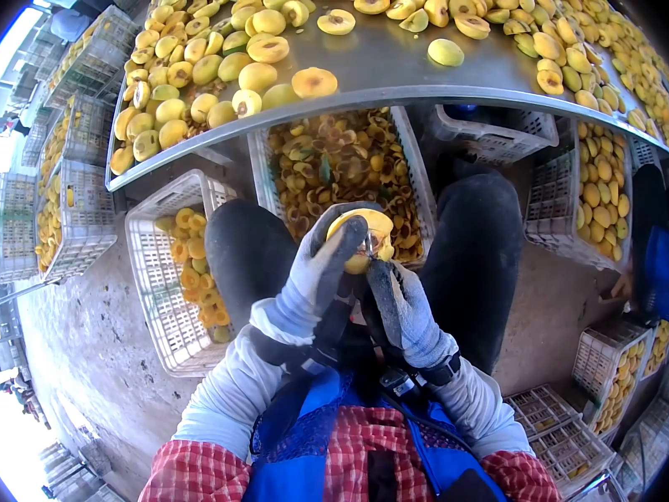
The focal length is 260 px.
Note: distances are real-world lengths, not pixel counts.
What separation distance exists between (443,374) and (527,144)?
0.63m

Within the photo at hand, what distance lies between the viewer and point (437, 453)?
167 millimetres

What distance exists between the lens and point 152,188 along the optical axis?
2.965 feet

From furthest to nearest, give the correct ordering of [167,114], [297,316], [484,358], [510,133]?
[510,133] → [167,114] → [484,358] → [297,316]

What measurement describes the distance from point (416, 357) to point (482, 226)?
177mm

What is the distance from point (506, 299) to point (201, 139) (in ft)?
1.75

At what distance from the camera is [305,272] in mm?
241

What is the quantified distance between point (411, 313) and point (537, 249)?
769 mm

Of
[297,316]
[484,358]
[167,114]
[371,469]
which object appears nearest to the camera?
[371,469]

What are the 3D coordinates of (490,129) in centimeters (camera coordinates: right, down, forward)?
(36.2, -28.4, 46.6)

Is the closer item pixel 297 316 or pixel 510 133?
pixel 297 316

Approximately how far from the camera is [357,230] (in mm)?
224

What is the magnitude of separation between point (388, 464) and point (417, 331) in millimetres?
138

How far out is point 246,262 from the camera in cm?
37.8

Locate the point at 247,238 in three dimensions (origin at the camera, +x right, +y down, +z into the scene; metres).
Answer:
(-0.137, -0.020, 0.390)

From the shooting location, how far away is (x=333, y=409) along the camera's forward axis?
0.694ft

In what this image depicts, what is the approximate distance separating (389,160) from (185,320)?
2.649ft

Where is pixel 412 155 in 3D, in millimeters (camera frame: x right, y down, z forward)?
(162, -198, 487)

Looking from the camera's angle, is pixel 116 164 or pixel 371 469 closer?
pixel 371 469

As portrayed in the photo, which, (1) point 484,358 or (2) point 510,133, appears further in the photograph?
(2) point 510,133

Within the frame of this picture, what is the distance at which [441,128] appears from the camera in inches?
20.96

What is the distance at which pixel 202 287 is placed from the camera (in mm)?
774

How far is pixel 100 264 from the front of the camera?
3.173ft
